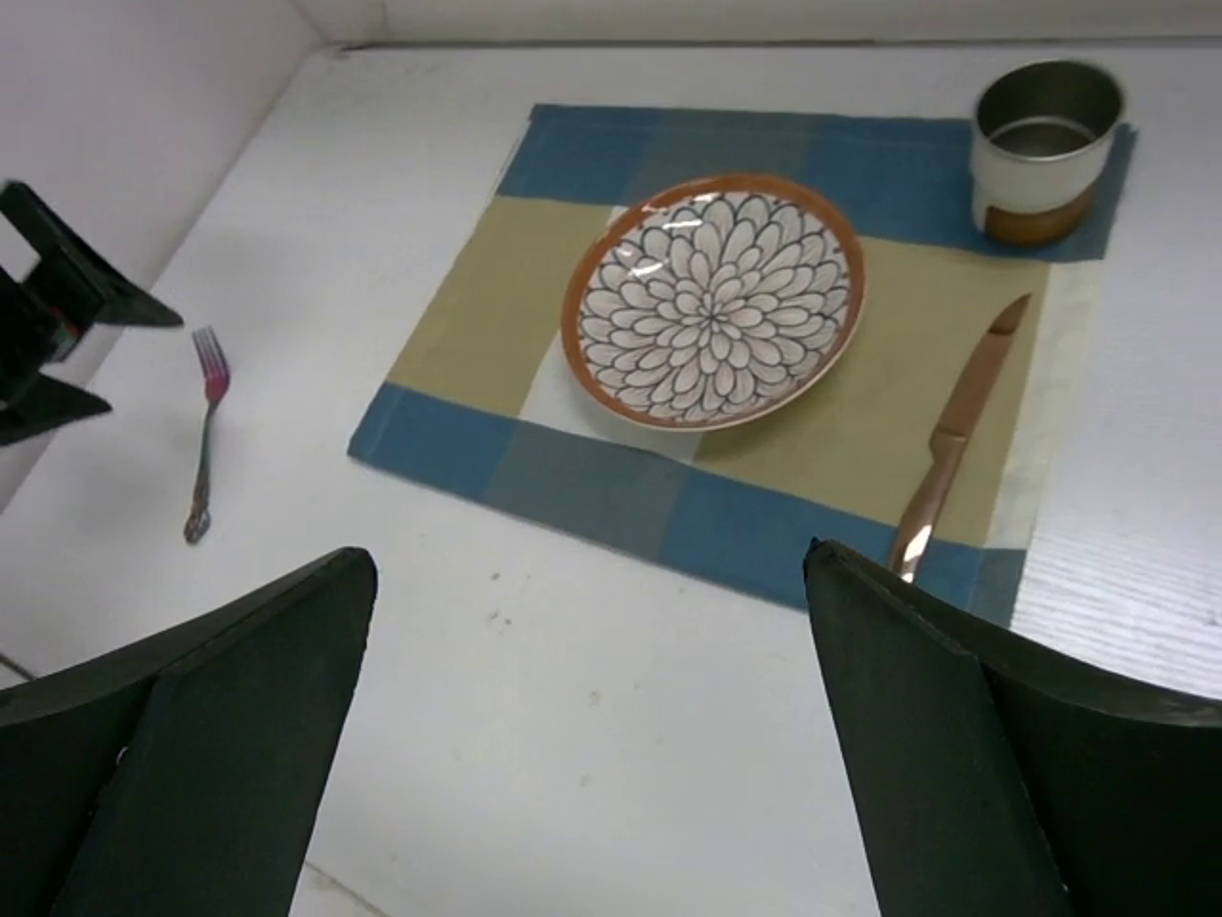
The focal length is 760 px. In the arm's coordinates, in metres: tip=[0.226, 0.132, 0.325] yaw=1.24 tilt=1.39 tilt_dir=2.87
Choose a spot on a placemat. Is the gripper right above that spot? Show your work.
Placemat: at (478, 415)
Spot straight below the gripper: (787, 757)
Error right in the image ≈ -0.197 m
Error up in the image ≈ 0.246 m
Image right, in the arm's axes = (cos(yaw), sin(yaw)) = (cos(1.24), sin(1.24)) = (0.325, 0.946)
Image up, in the arm's axes = (-sin(yaw), cos(yaw)) = (-0.946, 0.325)
Move = error right * image right + error up * image up = -0.197 * (0.325, 0.946) + 0.246 * (-0.946, 0.325) = (-0.297, -0.106) m
Goal = tip + move = (0.226, 0.132) + (-0.297, -0.106) = (-0.071, 0.026) m
Length of the move = sqrt((-0.297)^2 + (-0.106)^2) = 0.315 m
Lined up (within 0.02 m)? 0.315 >= 0.02, so no
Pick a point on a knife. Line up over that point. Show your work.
Knife: at (969, 396)
Spot straight below the gripper: (787, 757)
Error right in the image ≈ 0.131 m
Error up in the image ≈ 0.194 m
Image right, in the arm's axes = (cos(yaw), sin(yaw)) = (cos(1.24), sin(1.24)) = (0.325, 0.946)
Image up, in the arm's axes = (-sin(yaw), cos(yaw)) = (-0.946, 0.325)
Move = error right * image right + error up * image up = 0.131 * (0.325, 0.946) + 0.194 * (-0.946, 0.325) = (-0.141, 0.187) m
Goal = tip + move = (0.226, 0.132) + (-0.141, 0.187) = (0.085, 0.319) m
Length of the move = sqrt((-0.141)^2 + 0.187^2) = 0.234 m
Lined up already (within 0.02 m)? 0.234 >= 0.02, so no
